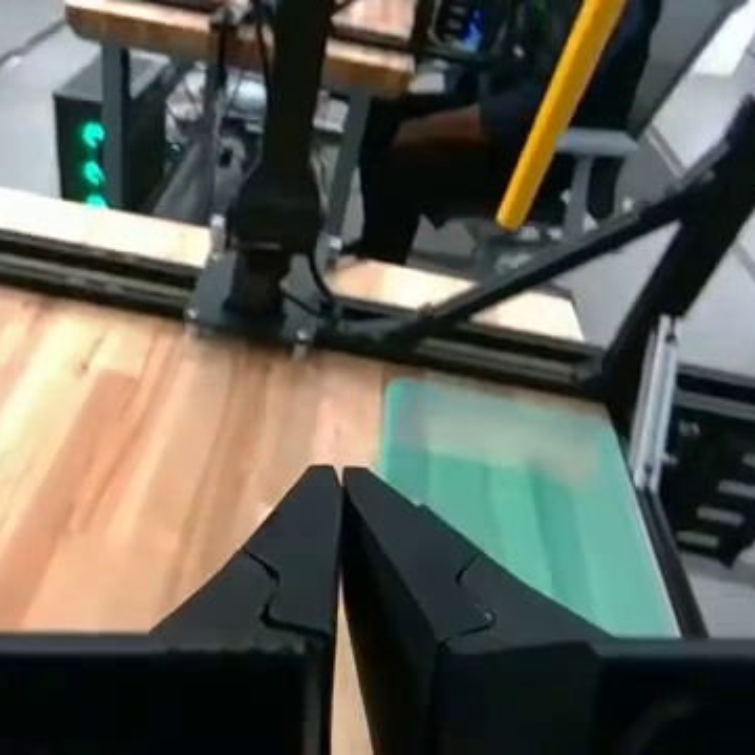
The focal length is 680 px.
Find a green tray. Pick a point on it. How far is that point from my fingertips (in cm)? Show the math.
Where the fingertips would meet: pixel (350, 502), depth ≈ 11.0 cm
Green tray: pixel (514, 514), depth ≈ 55.1 cm
Ahead = object depth - fingertip depth = 55.1 - 11.0 = 44.1 cm
Right of the fingertips ≈ 17.4 cm
Down from the fingertips ≈ 8.8 cm
Distance = √(ahead² + right² + down²) = √(44.1² + 17.4² + 8.8²) = 48.2 cm
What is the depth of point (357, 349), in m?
0.675
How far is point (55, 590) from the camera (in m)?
0.444
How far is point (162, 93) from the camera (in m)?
2.103
